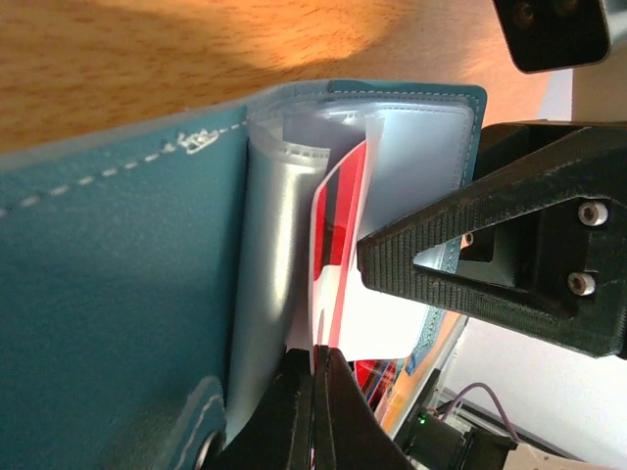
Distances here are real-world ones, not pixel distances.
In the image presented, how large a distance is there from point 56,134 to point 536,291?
135 mm

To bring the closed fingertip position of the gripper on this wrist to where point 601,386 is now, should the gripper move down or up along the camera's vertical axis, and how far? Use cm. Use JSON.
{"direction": "down", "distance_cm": 23.5}

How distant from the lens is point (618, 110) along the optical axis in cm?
13.1

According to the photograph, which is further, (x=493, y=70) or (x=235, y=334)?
(x=493, y=70)

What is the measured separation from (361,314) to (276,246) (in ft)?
0.20

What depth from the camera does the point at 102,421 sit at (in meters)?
0.07

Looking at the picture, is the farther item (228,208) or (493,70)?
(493,70)

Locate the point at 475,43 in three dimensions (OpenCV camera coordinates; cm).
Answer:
(8.2, -9.4, 18.9)

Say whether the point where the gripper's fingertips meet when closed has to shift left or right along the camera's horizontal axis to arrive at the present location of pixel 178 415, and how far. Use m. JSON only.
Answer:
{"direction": "left", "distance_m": 0.032}

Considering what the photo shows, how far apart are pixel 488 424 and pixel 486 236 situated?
810 millimetres

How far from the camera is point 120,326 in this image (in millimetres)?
66

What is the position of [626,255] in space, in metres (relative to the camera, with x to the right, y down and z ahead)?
(0.084, 0.006, 0.101)

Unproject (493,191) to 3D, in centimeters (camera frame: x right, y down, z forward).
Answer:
(4.9, -1.1, 10.3)

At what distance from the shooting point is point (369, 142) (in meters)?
0.10

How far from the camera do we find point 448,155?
111 millimetres

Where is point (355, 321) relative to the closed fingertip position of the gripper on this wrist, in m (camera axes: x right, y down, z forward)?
(0.015, -0.003, 0.039)

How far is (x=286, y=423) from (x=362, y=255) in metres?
0.06

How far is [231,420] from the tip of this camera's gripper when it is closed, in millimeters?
30

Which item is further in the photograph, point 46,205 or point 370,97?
point 370,97

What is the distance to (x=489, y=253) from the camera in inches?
5.81

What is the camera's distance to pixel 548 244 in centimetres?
11.7

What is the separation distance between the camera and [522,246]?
148mm

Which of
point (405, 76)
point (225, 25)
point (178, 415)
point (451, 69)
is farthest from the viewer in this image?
point (451, 69)

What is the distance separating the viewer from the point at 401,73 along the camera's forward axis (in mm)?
132

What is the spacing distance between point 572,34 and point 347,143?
0.285 feet

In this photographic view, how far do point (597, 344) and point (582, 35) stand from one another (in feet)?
0.30

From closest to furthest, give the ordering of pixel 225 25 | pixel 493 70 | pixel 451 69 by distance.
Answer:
1. pixel 225 25
2. pixel 451 69
3. pixel 493 70
